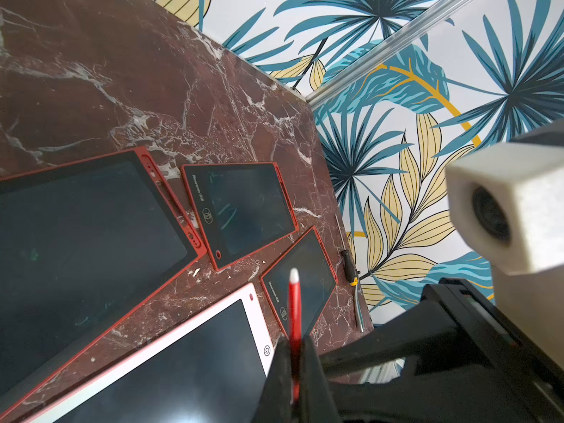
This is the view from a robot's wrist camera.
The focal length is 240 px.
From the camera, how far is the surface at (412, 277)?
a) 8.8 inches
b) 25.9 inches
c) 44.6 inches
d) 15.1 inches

b)

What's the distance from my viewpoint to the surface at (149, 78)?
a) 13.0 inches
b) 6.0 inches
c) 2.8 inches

a)

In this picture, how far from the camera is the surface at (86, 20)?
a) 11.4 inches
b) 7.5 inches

a)

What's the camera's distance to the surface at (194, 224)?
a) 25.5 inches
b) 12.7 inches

b)

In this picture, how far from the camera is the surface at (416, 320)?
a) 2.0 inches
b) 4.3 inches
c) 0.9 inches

b)

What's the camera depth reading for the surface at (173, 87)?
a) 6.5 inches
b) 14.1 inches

b)

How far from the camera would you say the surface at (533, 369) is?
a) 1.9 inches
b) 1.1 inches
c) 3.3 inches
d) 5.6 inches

c)

